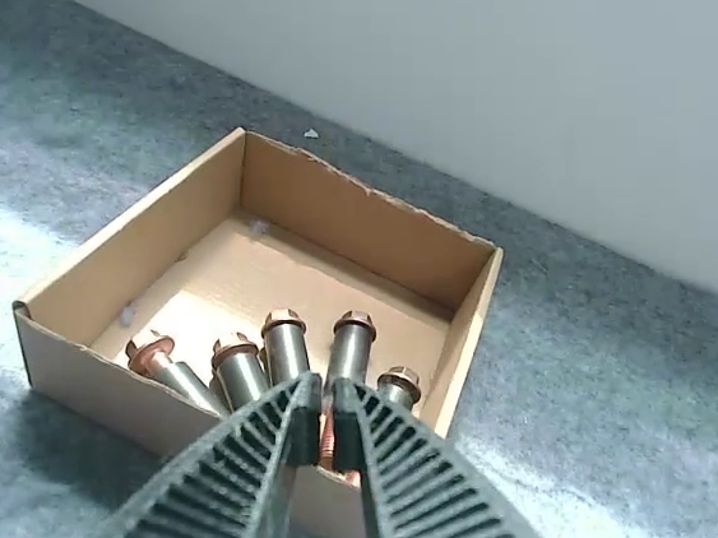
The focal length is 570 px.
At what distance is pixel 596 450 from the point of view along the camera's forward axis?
28.0 centimetres

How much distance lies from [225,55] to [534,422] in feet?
1.136

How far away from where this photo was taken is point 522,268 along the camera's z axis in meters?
0.372

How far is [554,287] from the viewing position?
0.366 m

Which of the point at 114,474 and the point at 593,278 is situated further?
the point at 593,278

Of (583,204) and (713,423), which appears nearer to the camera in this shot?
(713,423)

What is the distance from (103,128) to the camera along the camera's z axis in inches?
14.22

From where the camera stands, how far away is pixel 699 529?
0.859 feet

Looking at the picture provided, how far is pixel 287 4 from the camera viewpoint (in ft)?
1.323

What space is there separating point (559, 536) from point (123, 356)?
0.656 feet

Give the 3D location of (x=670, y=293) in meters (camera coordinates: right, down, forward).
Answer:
(0.215, 0.017, 0.395)

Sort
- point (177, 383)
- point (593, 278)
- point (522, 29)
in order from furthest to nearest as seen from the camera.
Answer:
point (593, 278) > point (522, 29) > point (177, 383)

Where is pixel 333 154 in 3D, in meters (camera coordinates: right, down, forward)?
(-0.018, -0.081, 0.411)

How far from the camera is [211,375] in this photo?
0.251 meters

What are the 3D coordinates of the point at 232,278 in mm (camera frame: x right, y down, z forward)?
(-65, 5, 295)

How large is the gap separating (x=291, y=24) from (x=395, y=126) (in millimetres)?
102

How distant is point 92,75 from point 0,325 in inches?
8.70

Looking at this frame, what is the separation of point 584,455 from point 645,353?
3.92 inches

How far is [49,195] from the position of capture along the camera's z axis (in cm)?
30.6

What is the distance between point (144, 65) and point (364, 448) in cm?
40.2

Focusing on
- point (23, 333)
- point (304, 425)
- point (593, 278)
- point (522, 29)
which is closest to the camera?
point (304, 425)

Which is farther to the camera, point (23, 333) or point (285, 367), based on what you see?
point (285, 367)

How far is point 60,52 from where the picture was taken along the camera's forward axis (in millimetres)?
409
